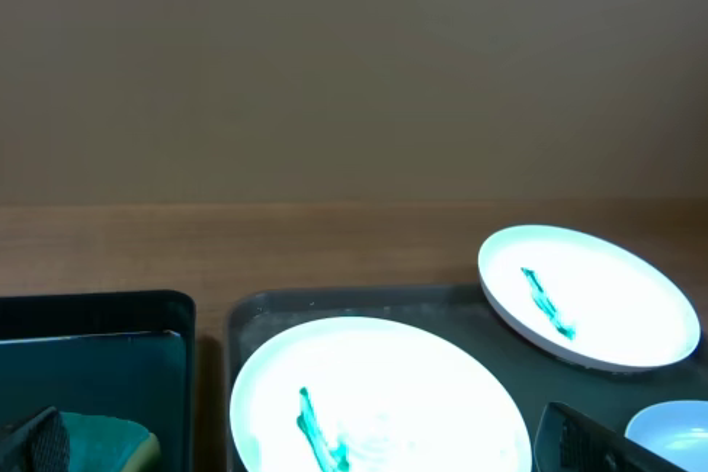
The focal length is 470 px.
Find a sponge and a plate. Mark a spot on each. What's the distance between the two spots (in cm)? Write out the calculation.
Sponge: at (114, 445), depth: about 25.0 cm
Plate: at (381, 436), depth: about 30.2 cm
Gap across the image: about 15.2 cm
Depth gap = 30.2 - 25.0 = 5.2 cm
Straight-line distance = sqrt(gap across the image^2 + depth gap^2) = sqrt(15.2^2 + 5.2^2) = 16.1 cm
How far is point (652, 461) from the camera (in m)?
0.07
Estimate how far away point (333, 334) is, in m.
0.37
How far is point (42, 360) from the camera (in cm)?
34.5
